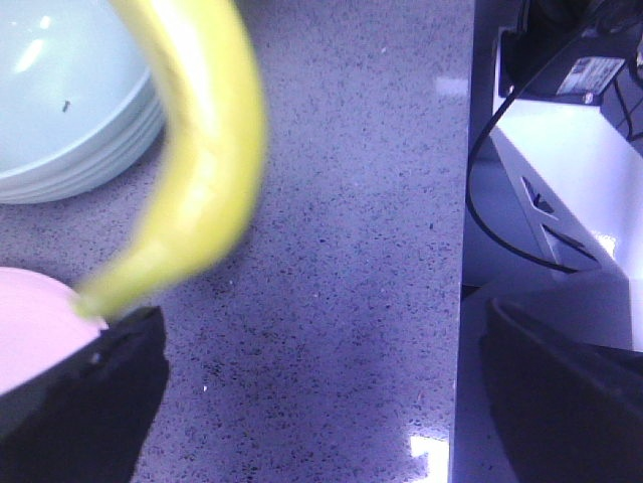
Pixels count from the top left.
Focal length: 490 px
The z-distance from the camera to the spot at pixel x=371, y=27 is 399 millimeters.
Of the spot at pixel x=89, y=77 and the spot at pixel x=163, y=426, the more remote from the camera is the spot at pixel x=89, y=77.
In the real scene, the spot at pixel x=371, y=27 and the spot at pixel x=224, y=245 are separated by 314 millimeters, point to point.
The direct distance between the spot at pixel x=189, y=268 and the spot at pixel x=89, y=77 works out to 304 millimeters.
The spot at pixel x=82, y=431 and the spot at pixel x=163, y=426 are 237 millimeters apart.
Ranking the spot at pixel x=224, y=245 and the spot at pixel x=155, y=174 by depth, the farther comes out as the spot at pixel x=155, y=174.
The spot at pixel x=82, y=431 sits 79 millimeters from the camera.
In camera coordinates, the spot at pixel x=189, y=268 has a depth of 135 millimeters.
